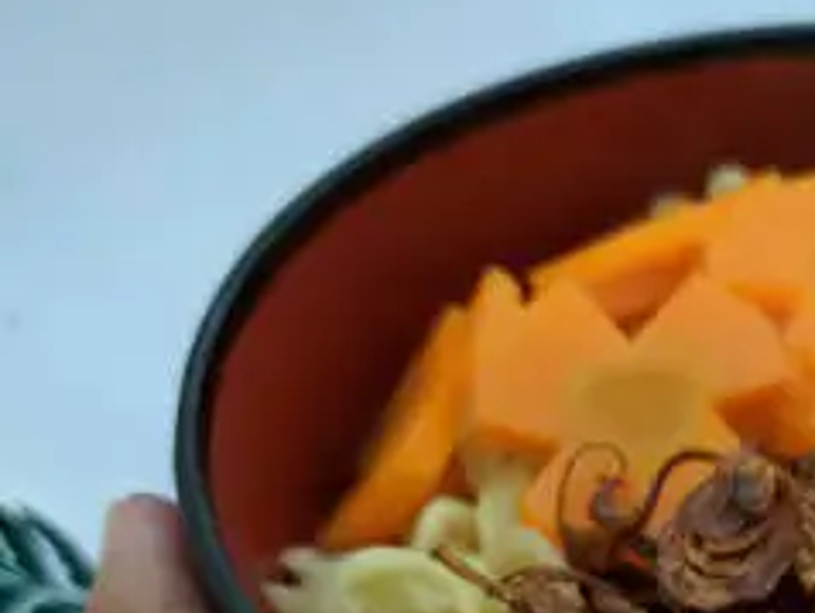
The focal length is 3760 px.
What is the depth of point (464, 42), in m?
0.504
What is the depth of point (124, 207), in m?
0.471
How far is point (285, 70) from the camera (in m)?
0.495
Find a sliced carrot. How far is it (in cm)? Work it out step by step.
Pixel: (409, 443)
Endpoints: (347, 553), (467, 313)
Size in pixels = sqrt((467 - 347)^2 + (553 - 313)^2) = 268 px
Actual size ≈ 2.8 cm
Distance from the camera = focal length * actual size / size in pixels = 3760 * 2.8 / 268 = 39.3 cm
